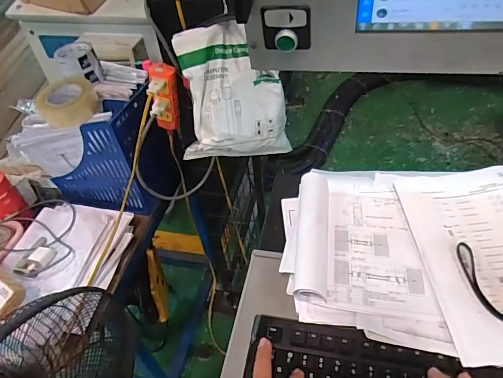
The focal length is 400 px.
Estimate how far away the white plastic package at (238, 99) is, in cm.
80.0
